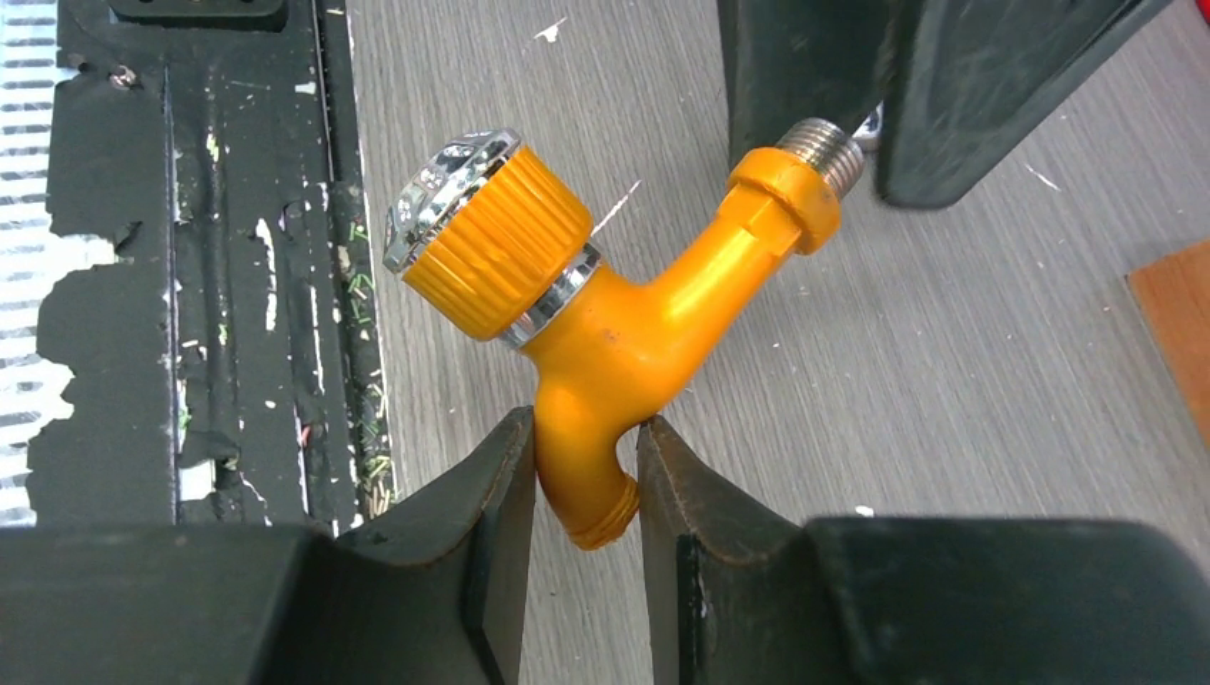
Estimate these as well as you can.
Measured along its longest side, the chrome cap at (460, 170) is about three centimetres.
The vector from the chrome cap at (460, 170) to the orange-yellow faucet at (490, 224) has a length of one centimetre.
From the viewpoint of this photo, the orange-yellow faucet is eleven centimetres away.
